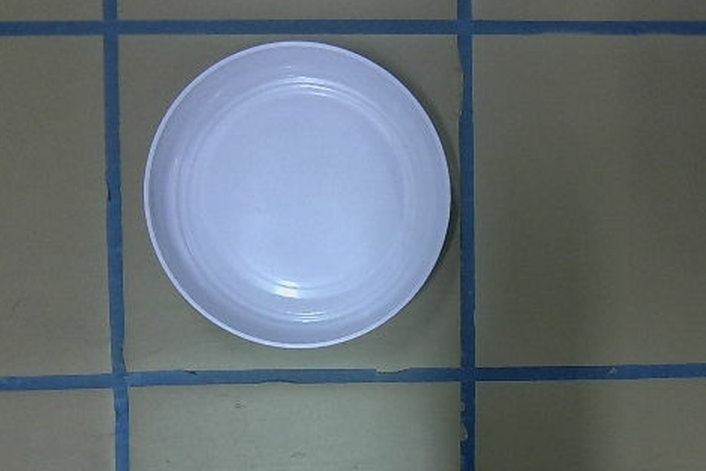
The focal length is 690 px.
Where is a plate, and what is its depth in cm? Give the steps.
Position in the image: (300, 188)
Edge pixels: (144, 195), (450, 195)
Apparent size = 450 - 144 = 306 px
Physical size: about 20.2 cm
Depth = focal length * physical size / apparent size = 690 * 20.2 / 306 = 45.5 cm
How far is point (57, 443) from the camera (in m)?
0.49
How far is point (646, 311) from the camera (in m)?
0.49
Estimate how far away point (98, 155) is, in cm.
47.9
